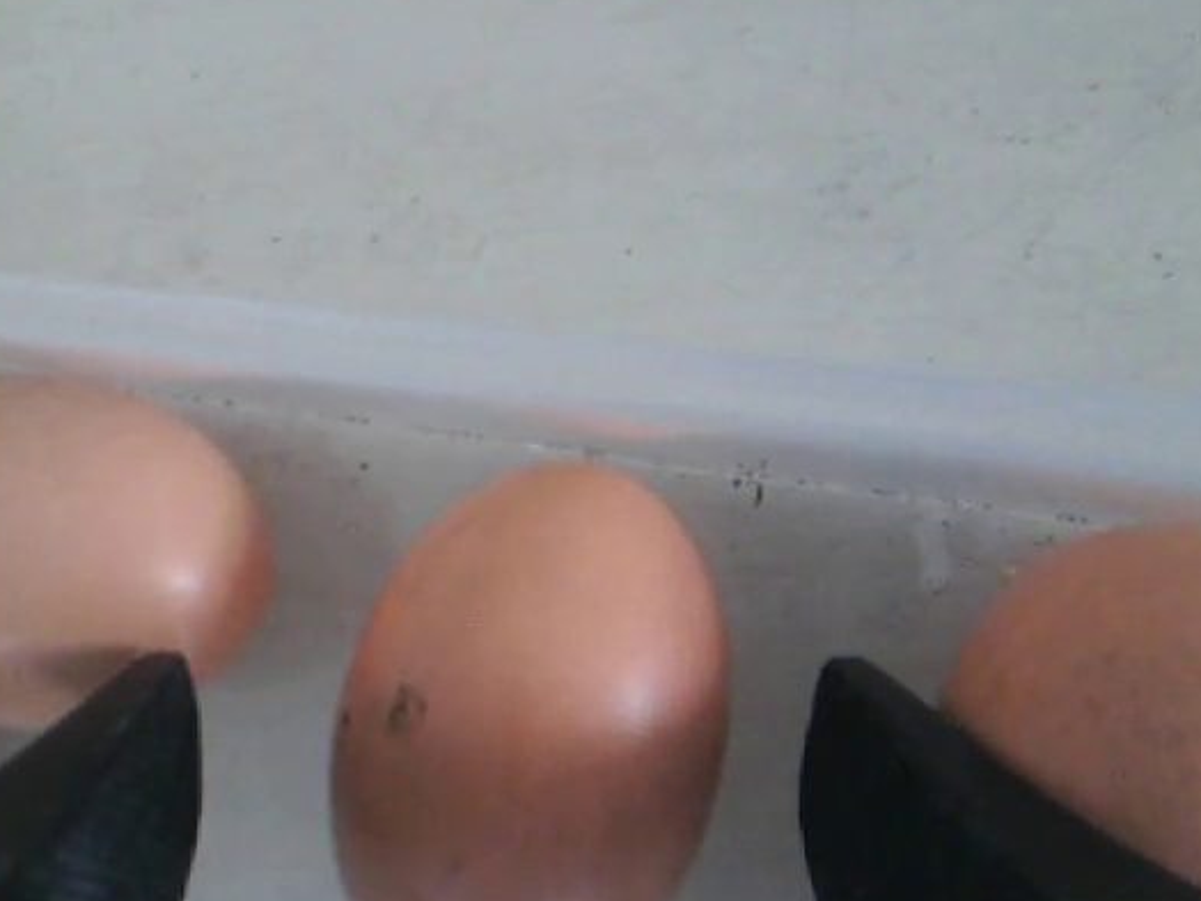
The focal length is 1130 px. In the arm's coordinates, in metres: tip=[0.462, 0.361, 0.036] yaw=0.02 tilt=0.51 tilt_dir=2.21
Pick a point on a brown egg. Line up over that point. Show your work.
Brown egg: pixel (528, 746)
Where the gripper would land: (510, 731)
Error right in the picture ~ 0.006 m
Error up in the picture ~ 0.002 m
Picture right, in the arm's axes = (cos(yaw), sin(yaw)) = (cos(0.02), sin(0.02)) = (1.000, 0.020)
Picture up, in the arm's axes = (-sin(yaw), cos(yaw)) = (-0.020, 1.000)
Move = error right * picture right + error up * picture up = 0.006 * (1.000, 0.020) + 0.002 * (-0.020, 1.000) = (0.006, 0.002) m
Target = tip + move = (0.462, 0.361) + (0.006, 0.002) = (0.468, 0.363) m
Distance to move = sqrt(0.006**2 + 0.002**2) = 0.006 m
Already lined up (within 0.02 m)? 0.006 < 0.02, so yes
